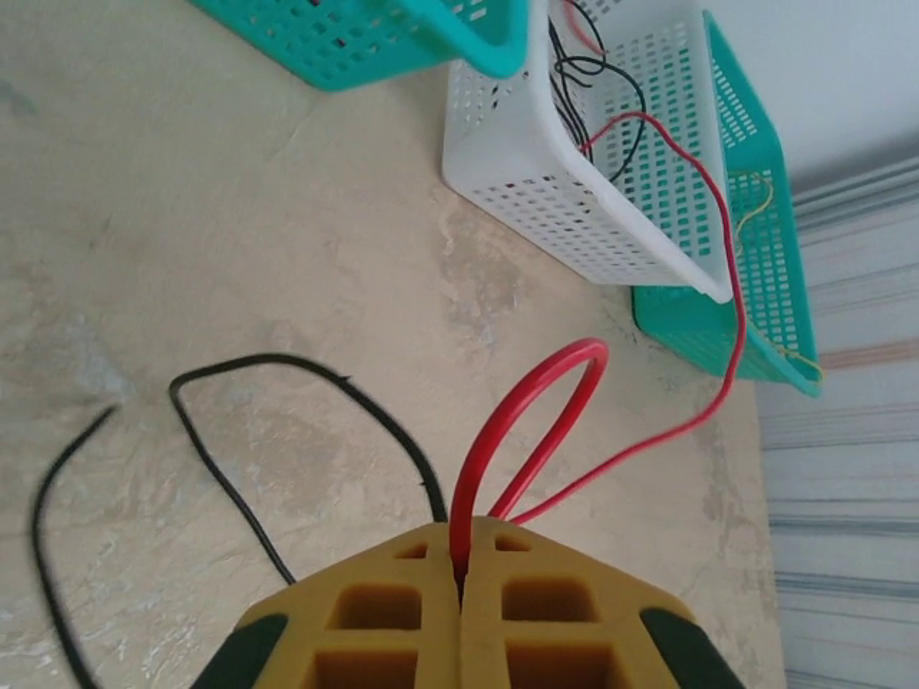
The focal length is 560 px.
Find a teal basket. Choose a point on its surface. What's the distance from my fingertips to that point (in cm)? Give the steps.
Where the fingertips would meet: at (458, 545), depth ≈ 9.4 cm
Teal basket: at (339, 43), depth ≈ 25.6 cm
Ahead = object depth - fingertip depth = 25.6 - 9.4 = 16.2 cm
Right of the fingertips ≈ -5.3 cm
Down from the fingertips ≈ -17.1 cm
Distance = sqrt(ahead^2 + right^2 + down^2) = sqrt(16.2^2 + (-5.3)^2 + (-17.1)^2) = 24.1 cm
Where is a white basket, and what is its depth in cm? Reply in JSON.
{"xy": [511, 158], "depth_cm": 30.1}
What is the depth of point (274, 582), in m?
0.231
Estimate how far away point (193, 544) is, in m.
0.211
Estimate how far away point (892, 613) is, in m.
0.662
